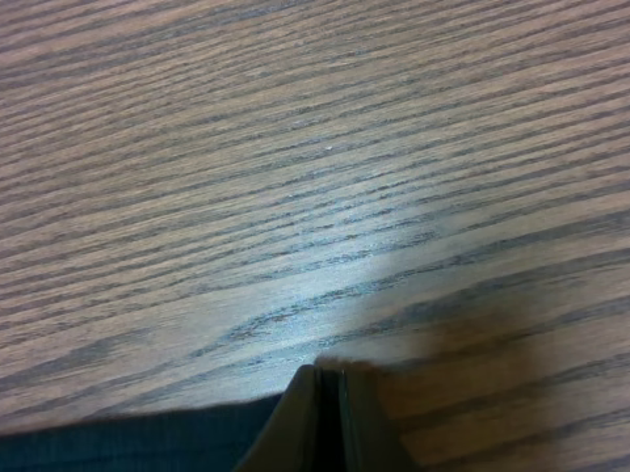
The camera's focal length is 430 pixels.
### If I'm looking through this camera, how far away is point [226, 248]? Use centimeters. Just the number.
11.1

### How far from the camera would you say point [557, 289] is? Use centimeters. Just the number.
9.6

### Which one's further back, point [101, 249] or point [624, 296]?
point [101, 249]

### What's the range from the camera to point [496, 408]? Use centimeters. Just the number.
9.3

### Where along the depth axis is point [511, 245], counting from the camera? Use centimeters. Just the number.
10.0

